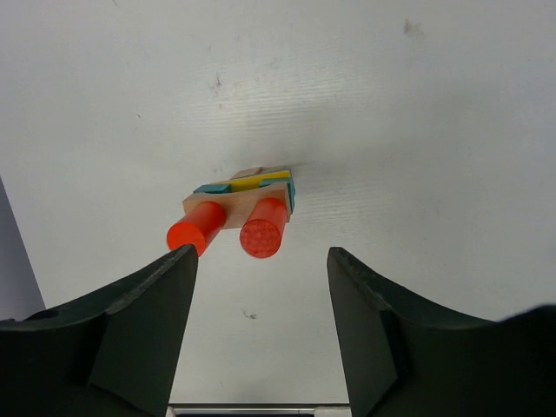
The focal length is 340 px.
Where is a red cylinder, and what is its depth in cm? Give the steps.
Location: (200, 226)
Edges: (184, 216), (209, 241)
Apparent size = √((209 − 184)² + (241 − 216)²) = 35 px
Real size ≈ 2.2 cm
Distance = focal length × real size ÷ apparent size = 340 × 2.2 ÷ 35 = 21.4 cm
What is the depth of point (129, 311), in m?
0.08
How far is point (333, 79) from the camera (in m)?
0.33
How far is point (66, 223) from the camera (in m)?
0.42
